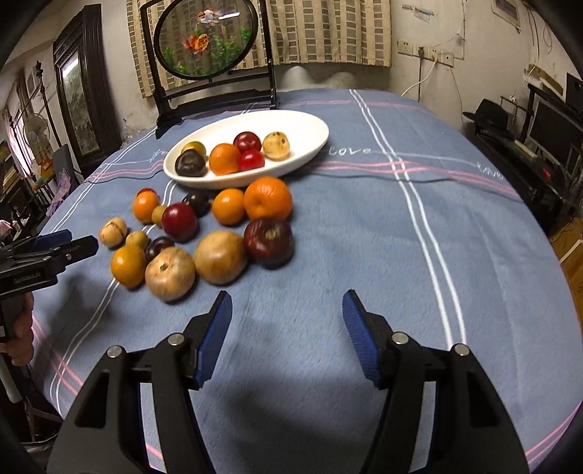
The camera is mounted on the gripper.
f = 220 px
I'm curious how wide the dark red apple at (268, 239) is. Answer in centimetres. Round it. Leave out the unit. 4
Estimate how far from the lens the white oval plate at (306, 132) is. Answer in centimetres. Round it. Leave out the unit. 34
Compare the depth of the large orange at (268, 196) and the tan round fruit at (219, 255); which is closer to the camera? tan round fruit
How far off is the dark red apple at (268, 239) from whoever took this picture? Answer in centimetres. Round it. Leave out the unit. 17
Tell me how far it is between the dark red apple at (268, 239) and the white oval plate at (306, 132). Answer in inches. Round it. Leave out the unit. 10
